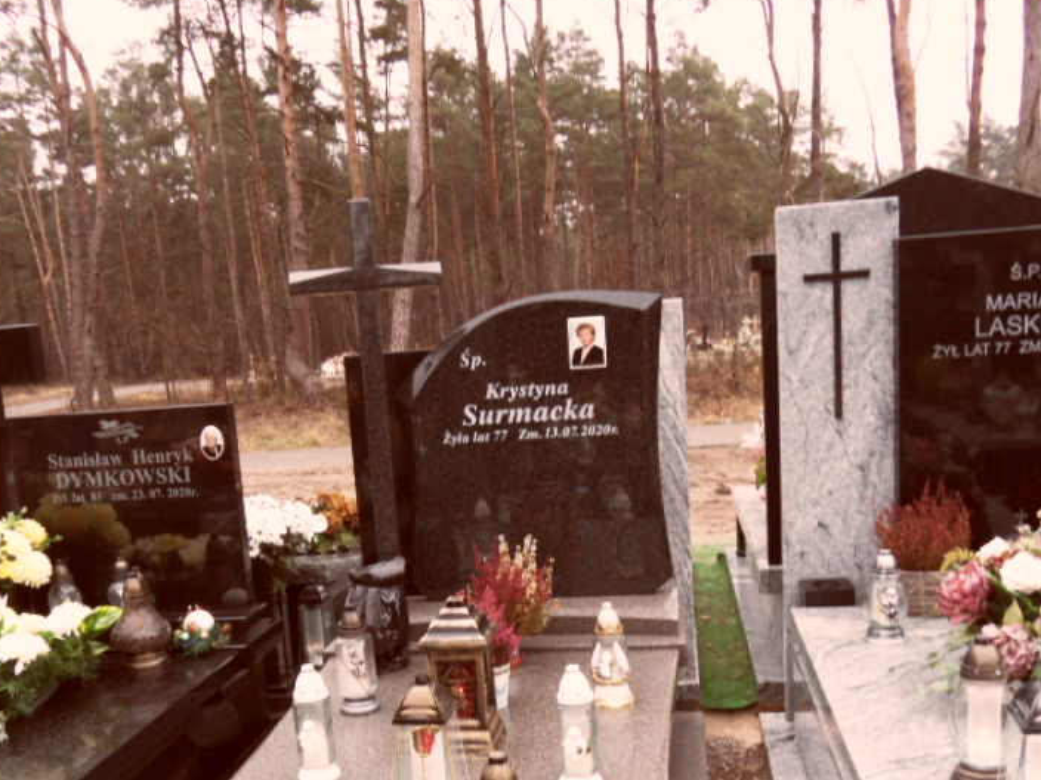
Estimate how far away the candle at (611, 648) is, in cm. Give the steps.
Opposite edges: (603, 602), (618, 709)
True size ≈ 28.7 cm
Size in pixels = √((618 - 603)² + (709 - 602)²) = 108 px
Focal length ≈ 1050 px
Depth = focal length · true size / size in pixels = 1050 · 28.7 / 108 = 279.0 cm
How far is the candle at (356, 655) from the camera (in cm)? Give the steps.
Opposite edges: (350, 608), (359, 715)
True size ≈ 25.3 cm
Size in pixels = √((359 - 350)² + (715 - 608)²) = 107 px
Depth = focal length · true size / size in pixels = 1050 · 25.3 / 107 = 248.3 cm
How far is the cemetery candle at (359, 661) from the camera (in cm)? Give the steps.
Opposite edges: (350, 608), (360, 715)
True size ≈ 25.2 cm
Size in pixels = √((360 - 350)² + (715 - 608)²) = 107 px
Depth = focal length · true size / size in pixels = 1050 · 25.2 / 107 = 247.3 cm
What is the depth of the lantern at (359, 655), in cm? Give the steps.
Opposite edges: (350, 608), (359, 715)
True size ≈ 25.3 cm
Size in pixels = √((359 - 350)² + (715 - 608)²) = 107 px
Depth = focal length · true size / size in pixels = 1050 · 25.3 / 107 = 248.3 cm
